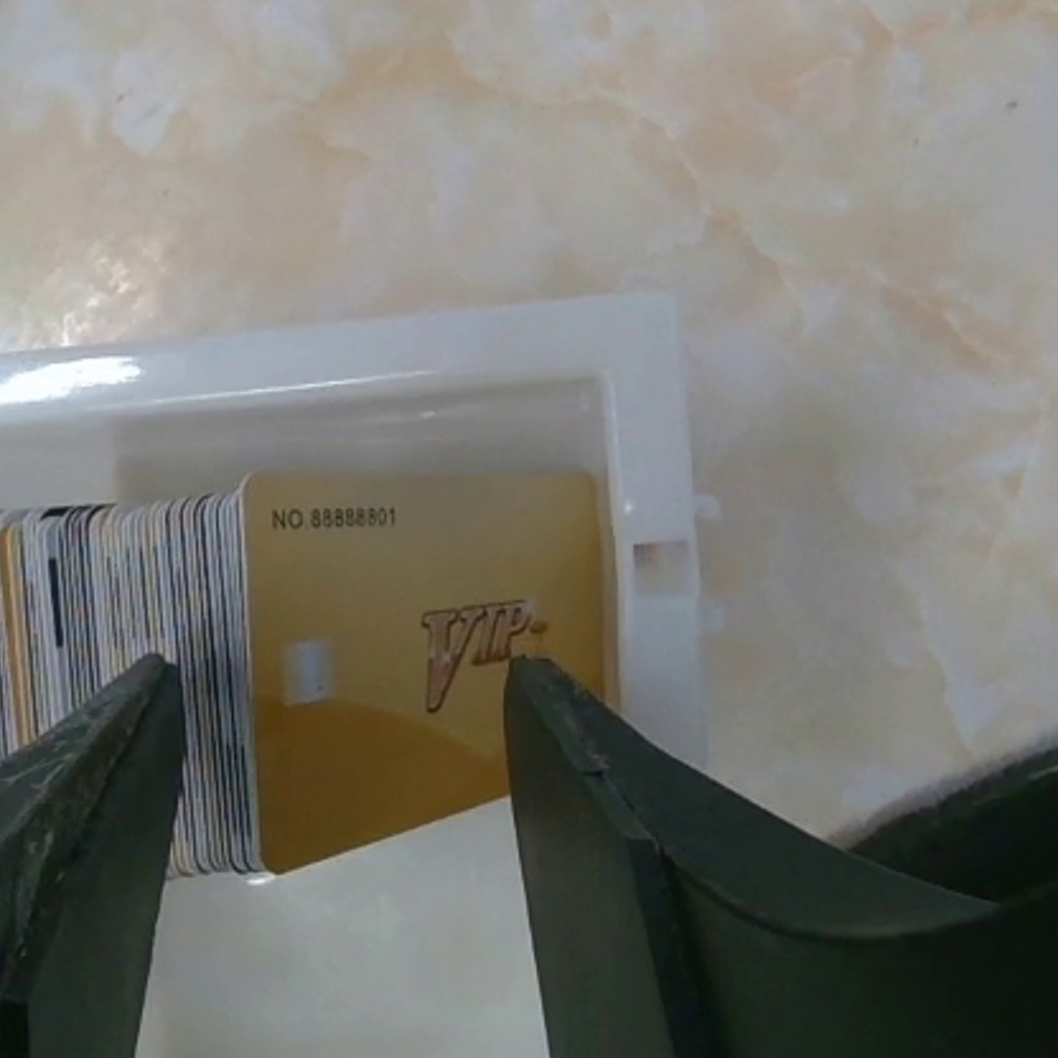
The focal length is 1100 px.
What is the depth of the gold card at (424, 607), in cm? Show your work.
Actual size ≈ 4.9 cm
Edges: (424, 476), (424, 822)
Size in pixels = 822 - 476 = 346 px
Distance from the camera = focal length * actual size / size in pixels = 1100 * 4.9 / 346 = 15.6 cm
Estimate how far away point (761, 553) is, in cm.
21.0
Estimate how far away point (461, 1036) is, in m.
0.223
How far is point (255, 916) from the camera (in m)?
0.230
